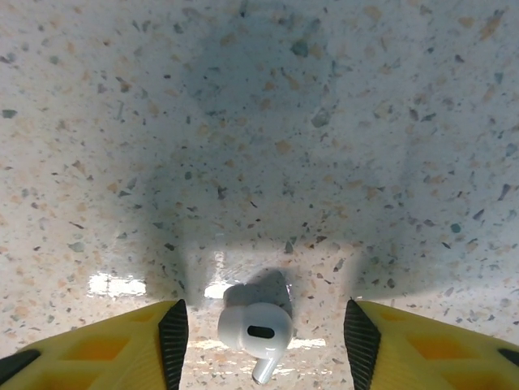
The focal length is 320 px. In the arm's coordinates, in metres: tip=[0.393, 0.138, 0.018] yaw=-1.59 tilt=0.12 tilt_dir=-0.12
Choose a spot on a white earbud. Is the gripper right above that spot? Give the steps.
White earbud: at (254, 327)
Going straight down, the gripper lands at: (265, 316)
Error right in the picture: about -0.004 m
Error up in the picture: about 0.000 m
Picture right, in the arm's axes = (cos(yaw), sin(yaw)) = (cos(-1.59), sin(-1.59)) = (-0.019, -1.000)
Picture up, in the arm's axes = (-sin(yaw), cos(yaw)) = (1.000, -0.019)
Move = error right * picture right + error up * picture up = -0.004 * (-0.019, -1.000) + 0.000 * (1.000, -0.019) = (0.000, 0.004) m
New position = tip + move = (0.393, 0.138) + (0.000, 0.004) = (0.393, 0.142) m
Length of the move = sqrt(0.000^2 + 0.004^2) = 0.004 m
Lined up (within 0.02 m)? 0.004 < 0.02, so yes
